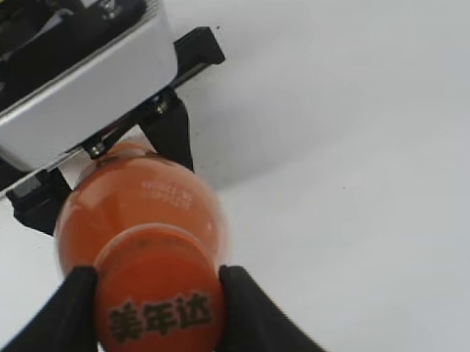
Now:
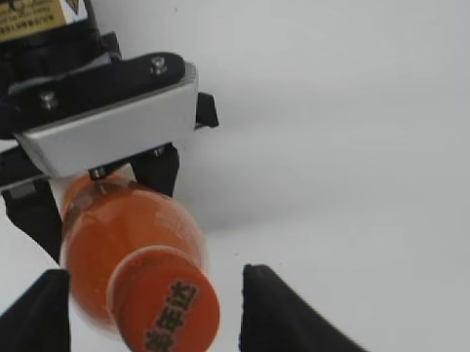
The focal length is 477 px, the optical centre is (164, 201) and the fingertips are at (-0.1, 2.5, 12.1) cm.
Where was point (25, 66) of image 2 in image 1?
out of view
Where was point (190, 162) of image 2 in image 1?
[210, 107]
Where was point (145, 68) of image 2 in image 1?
[97, 16]
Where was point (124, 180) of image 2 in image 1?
[128, 150]
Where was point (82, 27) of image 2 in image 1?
out of view
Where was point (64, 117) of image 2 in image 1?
[16, 100]
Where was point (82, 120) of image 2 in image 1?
[36, 98]
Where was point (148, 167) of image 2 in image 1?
[152, 128]
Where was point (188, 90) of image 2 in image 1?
[153, 26]
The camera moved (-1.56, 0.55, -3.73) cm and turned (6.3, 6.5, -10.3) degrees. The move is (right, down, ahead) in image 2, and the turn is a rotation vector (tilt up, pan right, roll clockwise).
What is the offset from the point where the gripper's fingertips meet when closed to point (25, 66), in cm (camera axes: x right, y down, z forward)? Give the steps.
Match in image 1: out of view, so can't triangulate
Estimated depth ~ 20.9 cm
Right of the camera = (x - centre x) * depth / focal length = (25 - 164) * 20.9 / 477 = -6.1 cm
Down from the camera = (y - centre y) * depth / focal length = (66 - 201) * 20.9 / 477 = -5.9 cm
From the fingertips = (right, down, depth) - fingertips = (-6.1, -5.9, 20.9) - (-0.1, 2.5, 12.1) = (-6.0, -8.4, 8.8) cm
Between the fingers? no
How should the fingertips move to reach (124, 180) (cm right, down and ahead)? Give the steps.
Match in image 1: (128, 150)
Lens distortion: small
Corrected for the turn = (128, 150) rotated by (-6.3, -6.5, 10.3) degrees = (79, 192)
Shift in x = 79 - 124 = -45 px
Pixels from centre = 79 - 164 = -85 px
Depth = (focal length * move right - pixels from centre * move ahead) / shift = (477 * (-1.56) - (-85) * (-3.73)) / (-45) = (-744.12 - 317.05) / (-45) = -1061.17 / (-45) = 23.6 cm
Right of the camera = (x - centre x) * depth / focal length = (124 - 164) * 23.6 / 477 = -2.0 cm
Down from the camera = (y - centre y) * depth / focal length = (180 - 201) * 23.6 / 477 = -1.0 cm
From the fingertips = (right, down, depth) - fingertips = (-2.0, -1.0, 23.6) - (-0.1, 2.5, 12.1) = (-1.9, -3.5, 11.5) cm
Between the fingers? no
